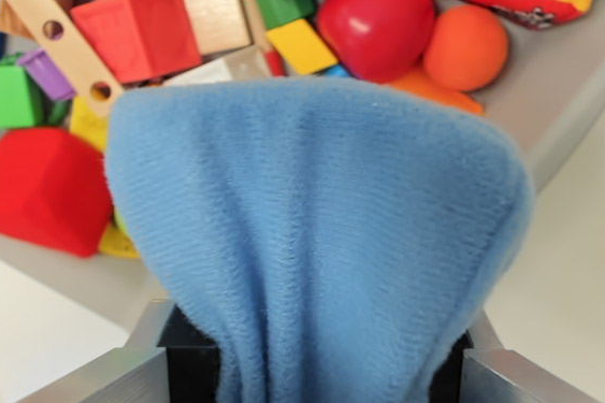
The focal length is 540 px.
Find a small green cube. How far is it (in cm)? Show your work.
Pixel: (13, 96)
Endpoints: (14, 67), (14, 127)
Span in the image = 127 − 67 = 60 px
Real span ≈ 4.5 cm
Depth = focal length × real span / span in the image = 540 × 4.5 / 60 = 40.5 cm
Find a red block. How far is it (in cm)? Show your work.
Pixel: (46, 188)
Endpoints: (33, 241), (64, 131)
Span in the image = √((64 − 33)² + (241 − 131)²) = 114 px
Real span ≈ 8.2 cm
Depth = focal length × real span / span in the image = 540 × 8.2 / 114 = 38.8 cm
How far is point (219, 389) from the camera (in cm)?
9.3
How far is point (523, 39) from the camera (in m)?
0.417
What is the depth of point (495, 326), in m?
0.500
